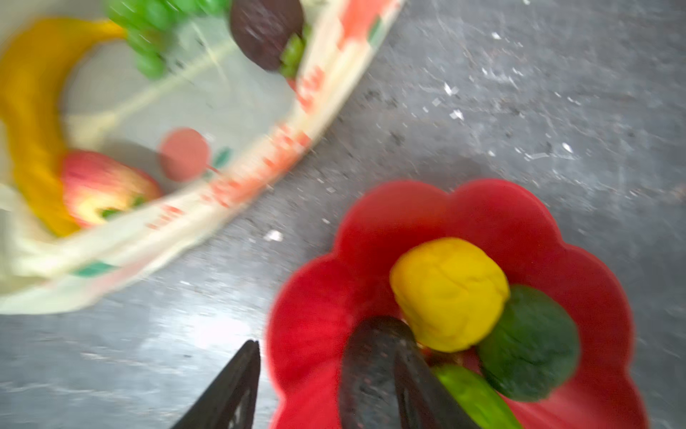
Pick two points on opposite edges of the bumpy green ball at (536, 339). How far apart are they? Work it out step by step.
Real span ≈ 7.0 cm
Edges: (504, 395), (557, 303)
Apparent span = sqrt((557 - 504)^2 + (395 - 303)^2) = 106 px
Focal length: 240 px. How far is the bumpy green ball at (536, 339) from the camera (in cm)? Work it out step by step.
Distance from the camera = focal length * real span / apparent span = 240 * 7.0 / 106 = 15.8 cm
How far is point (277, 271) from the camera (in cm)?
20.1
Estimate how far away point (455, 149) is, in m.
0.223
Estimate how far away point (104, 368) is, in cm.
18.5
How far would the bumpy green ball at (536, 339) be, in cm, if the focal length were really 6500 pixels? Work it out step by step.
Distance from the camera = focal length * real span / apparent span = 6500 * 7.0 / 106 = 429.2 cm
